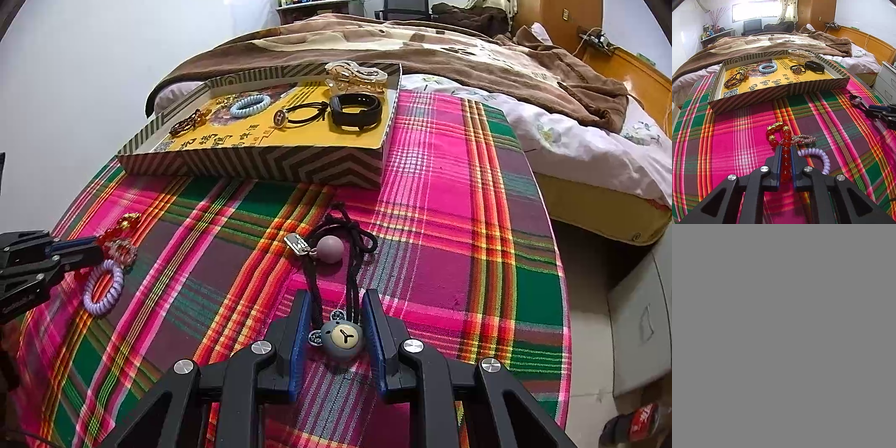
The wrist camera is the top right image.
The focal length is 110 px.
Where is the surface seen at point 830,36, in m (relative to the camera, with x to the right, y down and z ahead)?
(0.667, -1.144, 1.158)

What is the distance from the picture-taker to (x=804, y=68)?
299 millimetres

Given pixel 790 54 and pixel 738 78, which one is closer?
pixel 738 78

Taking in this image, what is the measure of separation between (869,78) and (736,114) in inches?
43.78

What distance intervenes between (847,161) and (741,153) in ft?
0.501

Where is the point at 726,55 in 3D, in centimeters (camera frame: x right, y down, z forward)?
(-39.8, -40.3, 58.1)

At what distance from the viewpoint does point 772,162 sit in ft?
0.289

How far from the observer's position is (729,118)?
0.562ft

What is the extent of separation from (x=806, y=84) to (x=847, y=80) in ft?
0.416

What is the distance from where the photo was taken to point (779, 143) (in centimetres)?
13.8

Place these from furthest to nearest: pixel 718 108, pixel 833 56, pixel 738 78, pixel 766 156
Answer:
1. pixel 833 56
2. pixel 738 78
3. pixel 718 108
4. pixel 766 156

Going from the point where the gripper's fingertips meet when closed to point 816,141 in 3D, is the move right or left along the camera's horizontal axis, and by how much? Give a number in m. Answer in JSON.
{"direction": "right", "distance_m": 0.044}

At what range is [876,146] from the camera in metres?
0.132

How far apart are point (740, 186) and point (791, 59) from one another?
0.398 meters

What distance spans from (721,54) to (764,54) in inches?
20.22

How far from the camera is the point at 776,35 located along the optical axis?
136.4 cm

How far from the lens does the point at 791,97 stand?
212 mm

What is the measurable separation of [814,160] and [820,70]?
25.4 centimetres

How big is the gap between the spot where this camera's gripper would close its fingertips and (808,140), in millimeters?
34

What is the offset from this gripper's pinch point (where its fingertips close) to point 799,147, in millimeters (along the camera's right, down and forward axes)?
(18, 3, 12)

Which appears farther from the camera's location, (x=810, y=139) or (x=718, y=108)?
(x=718, y=108)

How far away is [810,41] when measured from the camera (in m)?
1.087

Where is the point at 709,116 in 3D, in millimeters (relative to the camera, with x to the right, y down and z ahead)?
(-148, 5, 174)

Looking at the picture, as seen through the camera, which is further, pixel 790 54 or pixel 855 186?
pixel 790 54

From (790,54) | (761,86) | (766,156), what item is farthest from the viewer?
(790,54)

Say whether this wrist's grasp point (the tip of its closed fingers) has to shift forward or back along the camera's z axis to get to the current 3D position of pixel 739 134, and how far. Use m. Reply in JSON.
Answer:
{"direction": "forward", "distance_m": 0.024}

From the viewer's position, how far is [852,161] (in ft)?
0.396
